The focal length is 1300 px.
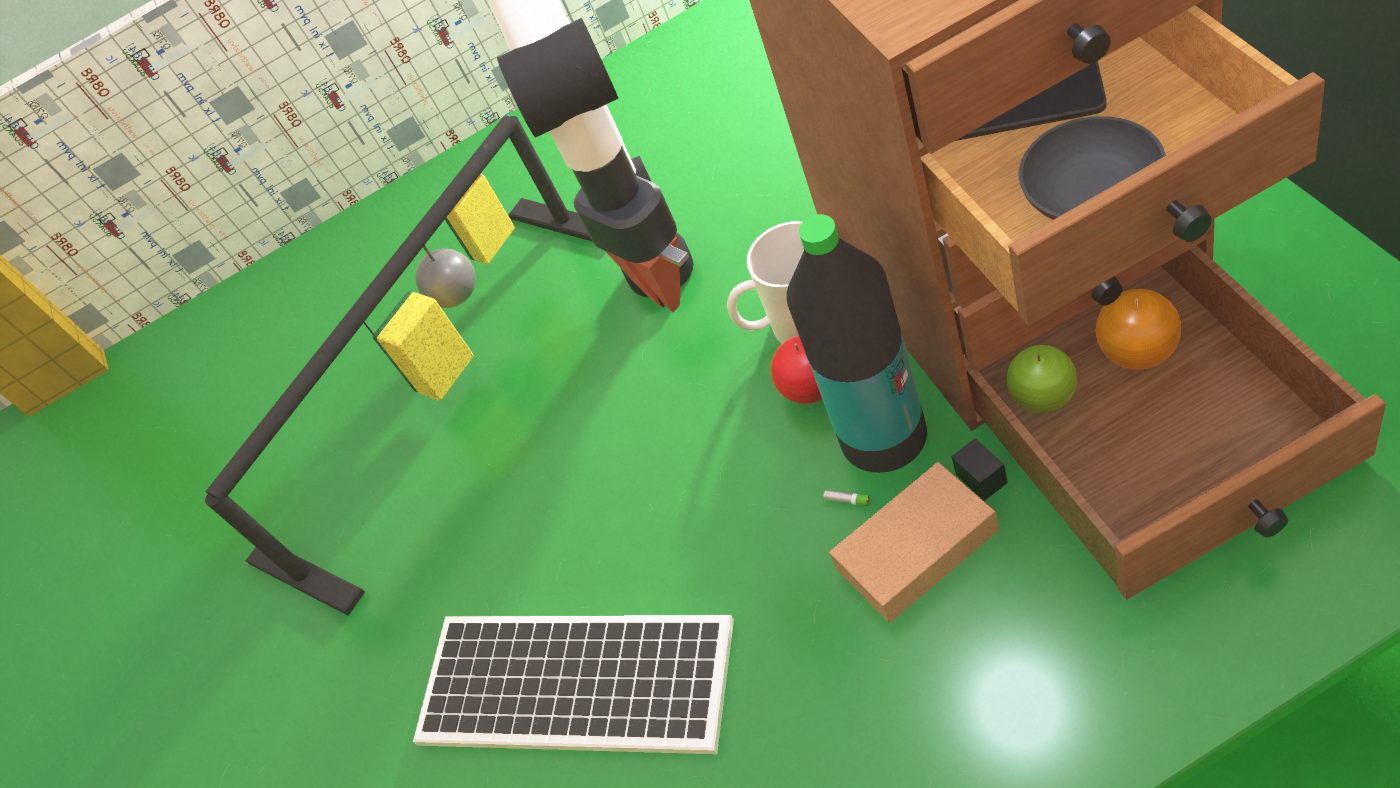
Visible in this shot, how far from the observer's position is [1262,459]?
1067mm

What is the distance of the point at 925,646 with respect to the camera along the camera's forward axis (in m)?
1.16

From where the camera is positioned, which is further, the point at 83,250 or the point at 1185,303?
the point at 83,250

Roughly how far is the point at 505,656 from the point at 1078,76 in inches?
29.31

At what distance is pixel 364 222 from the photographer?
172.2 cm

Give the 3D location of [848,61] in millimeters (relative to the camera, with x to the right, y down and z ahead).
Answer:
(114, -255, 992)

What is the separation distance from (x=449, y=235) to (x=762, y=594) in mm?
693

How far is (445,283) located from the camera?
142.4 cm

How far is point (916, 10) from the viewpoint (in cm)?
92.2

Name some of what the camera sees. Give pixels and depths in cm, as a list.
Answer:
- keyboard (579, 683): 121.4 cm
- sponge (423, 345): 139.5 cm

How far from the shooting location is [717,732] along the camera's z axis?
115.5 centimetres

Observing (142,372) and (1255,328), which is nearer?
(1255,328)

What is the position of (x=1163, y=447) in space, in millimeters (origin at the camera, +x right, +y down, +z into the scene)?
(425, 49, 1187)

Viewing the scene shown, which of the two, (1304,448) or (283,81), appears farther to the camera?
(283,81)

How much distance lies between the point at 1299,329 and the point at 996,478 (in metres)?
0.33

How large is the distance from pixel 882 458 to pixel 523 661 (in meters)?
0.40

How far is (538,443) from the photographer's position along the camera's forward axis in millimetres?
1417

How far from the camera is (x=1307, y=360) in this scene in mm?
1127
